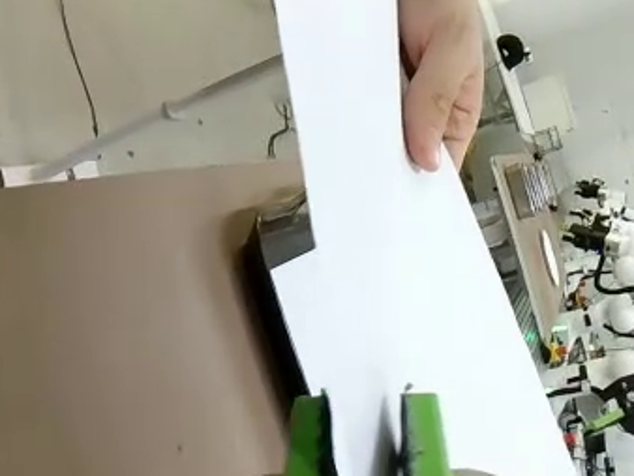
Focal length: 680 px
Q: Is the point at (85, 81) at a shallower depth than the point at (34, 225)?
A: Nope
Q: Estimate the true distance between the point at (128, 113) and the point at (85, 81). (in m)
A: 0.17 m
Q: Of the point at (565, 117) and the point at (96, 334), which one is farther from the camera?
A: The point at (565, 117)
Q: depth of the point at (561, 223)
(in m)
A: 2.67 m
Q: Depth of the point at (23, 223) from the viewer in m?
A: 0.34 m
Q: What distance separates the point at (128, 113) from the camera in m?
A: 1.81 m
